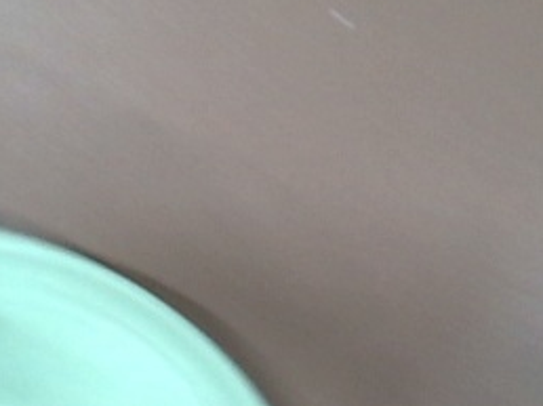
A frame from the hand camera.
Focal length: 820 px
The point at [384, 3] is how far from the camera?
Its depth is about 23.2 centimetres.
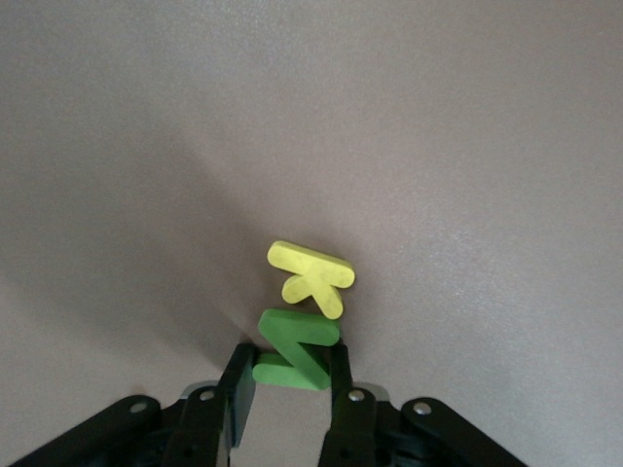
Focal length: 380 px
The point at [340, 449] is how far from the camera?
Its depth is about 8.7 centimetres.
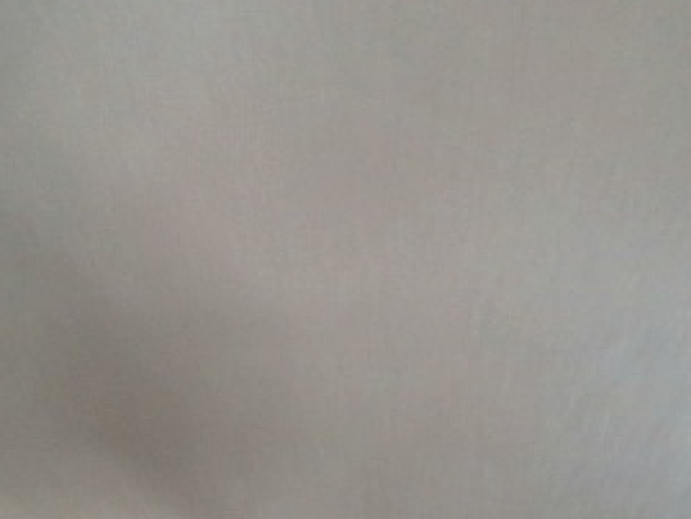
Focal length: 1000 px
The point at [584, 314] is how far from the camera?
Its depth is about 20.7 centimetres.
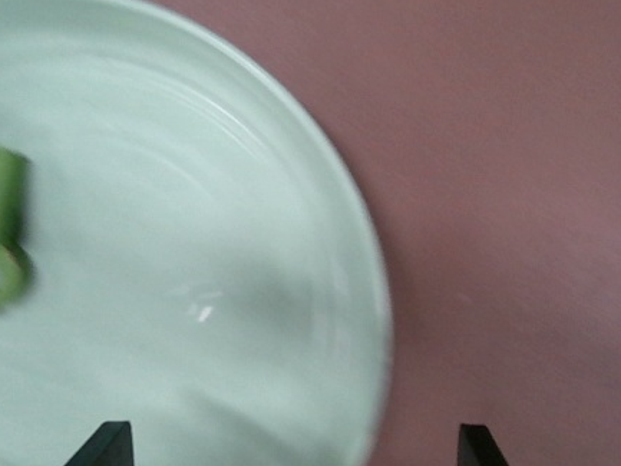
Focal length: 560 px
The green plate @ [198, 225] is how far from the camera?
Its depth is about 18.3 centimetres.
